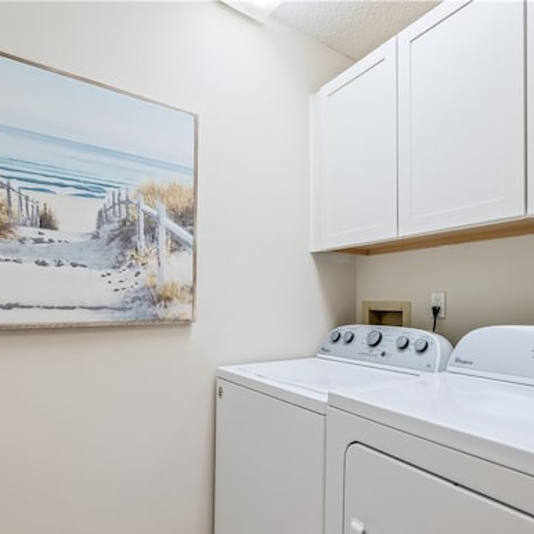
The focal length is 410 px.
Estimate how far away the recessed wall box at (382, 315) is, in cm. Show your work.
Edges: (360, 311), (411, 313)
True size ≈ 24.1 cm
Apparent size = √((411 − 360)² + (313 − 311)²) = 51 px
Depth = focal length × true size / apparent size = 410 × 24.1 / 51 = 193.7 cm
